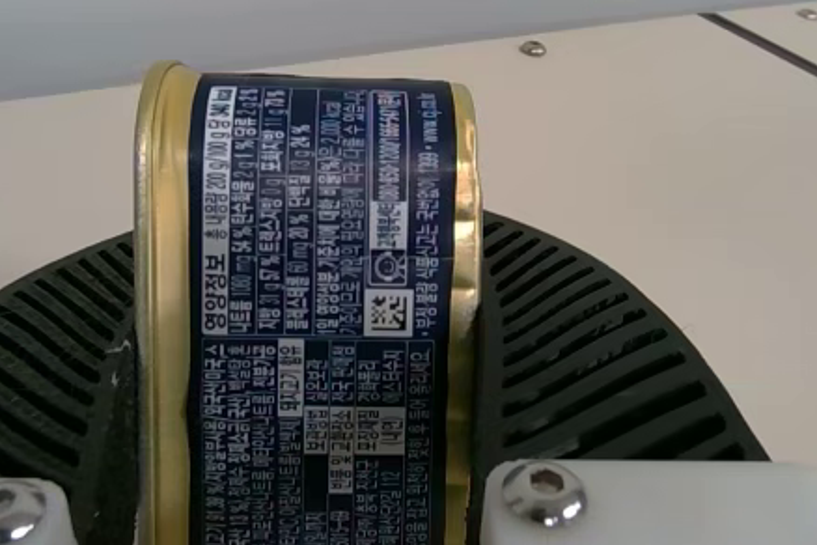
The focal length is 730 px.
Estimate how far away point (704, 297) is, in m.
0.266
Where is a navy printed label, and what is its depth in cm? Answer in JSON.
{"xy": [321, 178], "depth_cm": 10.0}
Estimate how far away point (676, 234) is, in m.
0.291
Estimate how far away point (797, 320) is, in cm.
26.4
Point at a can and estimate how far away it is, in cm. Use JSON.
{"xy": [180, 97], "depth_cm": 10.1}
